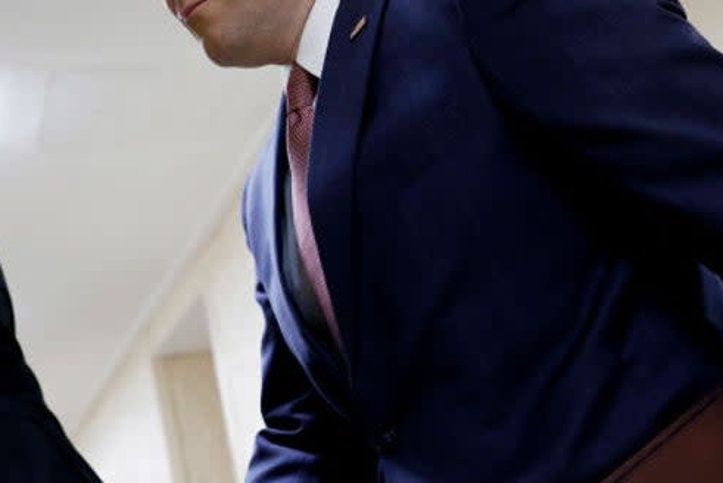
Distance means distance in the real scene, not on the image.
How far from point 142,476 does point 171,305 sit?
1.81m

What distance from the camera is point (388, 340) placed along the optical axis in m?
1.01

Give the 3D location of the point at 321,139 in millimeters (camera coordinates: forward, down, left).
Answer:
(1043, -87, 34)

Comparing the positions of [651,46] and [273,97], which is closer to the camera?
[651,46]

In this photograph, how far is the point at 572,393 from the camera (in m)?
0.94

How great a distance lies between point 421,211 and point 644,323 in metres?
0.20

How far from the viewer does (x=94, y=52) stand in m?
4.25

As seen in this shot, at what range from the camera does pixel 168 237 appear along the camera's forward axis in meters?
6.14

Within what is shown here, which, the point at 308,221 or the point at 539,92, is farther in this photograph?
the point at 308,221

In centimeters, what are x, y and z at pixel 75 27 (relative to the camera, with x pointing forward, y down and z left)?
(405, -71, 94)

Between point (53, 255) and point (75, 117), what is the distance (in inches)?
57.7

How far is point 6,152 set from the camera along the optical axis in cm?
491

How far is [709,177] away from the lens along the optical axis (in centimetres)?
89

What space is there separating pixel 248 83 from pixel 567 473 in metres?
3.86

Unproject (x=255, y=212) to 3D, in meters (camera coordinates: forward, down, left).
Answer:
(1.29, -0.03, 0.11)

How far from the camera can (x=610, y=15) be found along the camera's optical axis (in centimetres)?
95

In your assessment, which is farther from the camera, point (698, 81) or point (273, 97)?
point (273, 97)

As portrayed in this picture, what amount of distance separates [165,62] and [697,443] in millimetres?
3761

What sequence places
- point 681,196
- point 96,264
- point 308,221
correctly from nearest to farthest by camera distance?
point 681,196, point 308,221, point 96,264

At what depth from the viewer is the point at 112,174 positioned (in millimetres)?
5306

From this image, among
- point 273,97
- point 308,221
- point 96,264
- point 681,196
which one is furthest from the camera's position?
point 96,264

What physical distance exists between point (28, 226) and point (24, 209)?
0.61 feet

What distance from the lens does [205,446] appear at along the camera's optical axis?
7718 millimetres
